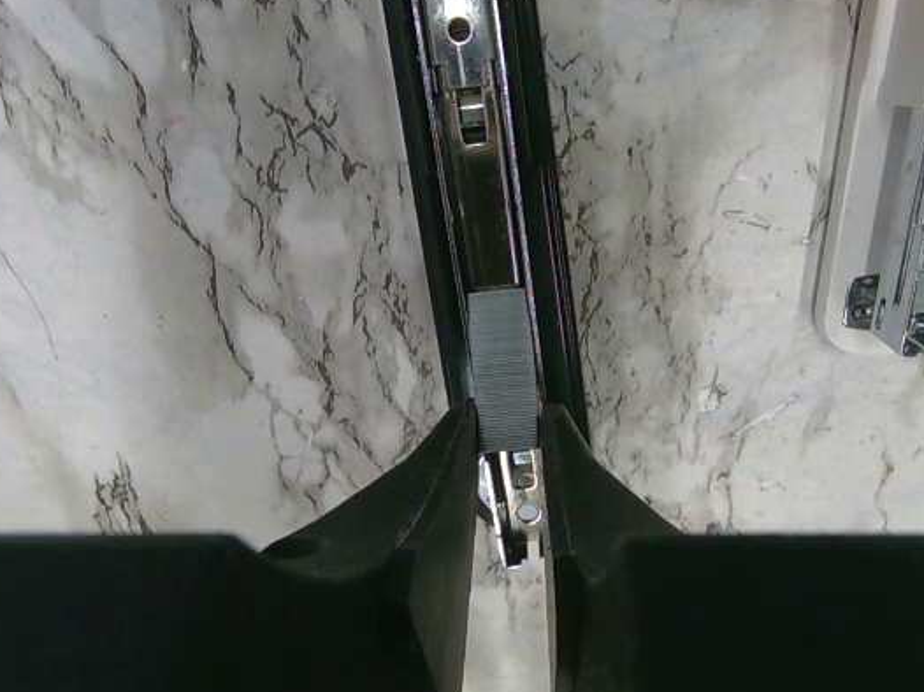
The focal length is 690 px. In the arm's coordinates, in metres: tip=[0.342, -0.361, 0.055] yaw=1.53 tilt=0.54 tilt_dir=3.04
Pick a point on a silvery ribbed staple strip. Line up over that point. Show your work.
Silvery ribbed staple strip: pixel (503, 359)
Where the gripper would land: (510, 420)
Offset right in the picture ≈ -0.002 m
Offset up in the picture ≈ 0.014 m
Picture right, in the arm's axes = (cos(yaw), sin(yaw)) = (cos(1.53), sin(1.53)) = (0.041, 0.999)
Picture up, in the arm's axes = (-sin(yaw), cos(yaw)) = (-0.999, 0.041)
Move = offset right × picture right + offset up × picture up = -0.002 × (0.041, 0.999) + 0.014 × (-0.999, 0.041) = (-0.014, -0.001) m
Target = tip + move = (0.342, -0.361) + (-0.014, -0.001) = (0.328, -0.362) m
Distance to move = √((-0.014)² + (-0.001)²) = 0.014 m
Already lined up (within 0.02 m)? 0.014 < 0.02, so yes
